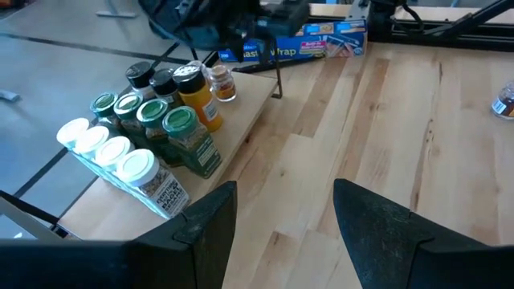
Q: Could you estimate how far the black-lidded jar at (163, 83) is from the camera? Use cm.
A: 38.8 cm.
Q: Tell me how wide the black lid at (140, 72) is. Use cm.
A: 3.8 cm.
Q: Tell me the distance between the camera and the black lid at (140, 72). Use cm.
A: 40.7 cm.
